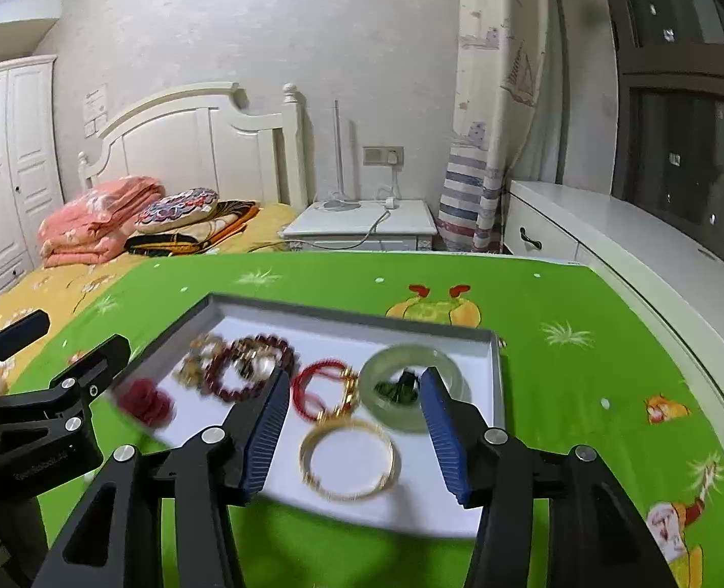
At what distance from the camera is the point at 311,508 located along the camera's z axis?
128 millimetres

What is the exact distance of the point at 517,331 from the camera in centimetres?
29.1

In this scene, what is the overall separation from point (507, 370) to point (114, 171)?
208.9cm

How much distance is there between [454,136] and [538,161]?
33.8 cm

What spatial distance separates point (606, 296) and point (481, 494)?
41.4cm

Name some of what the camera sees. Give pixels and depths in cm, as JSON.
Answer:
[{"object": "green worktop", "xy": [581, 370], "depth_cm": 23.3}, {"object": "shallow tray", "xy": [496, 370], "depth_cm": 21.2}]

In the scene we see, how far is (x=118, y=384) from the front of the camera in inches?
7.79

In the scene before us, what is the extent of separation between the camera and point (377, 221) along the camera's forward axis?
1065mm

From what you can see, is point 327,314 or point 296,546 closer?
point 296,546

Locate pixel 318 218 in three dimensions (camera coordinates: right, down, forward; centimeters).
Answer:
(-16.6, -29.4, 118.4)

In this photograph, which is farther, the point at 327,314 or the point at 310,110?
the point at 310,110

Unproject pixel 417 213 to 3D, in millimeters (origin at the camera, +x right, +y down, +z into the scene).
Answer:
(216, -315, 1182)

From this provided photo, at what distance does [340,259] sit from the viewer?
1.477ft

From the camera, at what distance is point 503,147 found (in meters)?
0.716

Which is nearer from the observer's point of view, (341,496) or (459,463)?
(459,463)

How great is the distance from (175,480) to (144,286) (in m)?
0.464

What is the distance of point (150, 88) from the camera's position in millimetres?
1117

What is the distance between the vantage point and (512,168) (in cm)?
76.7
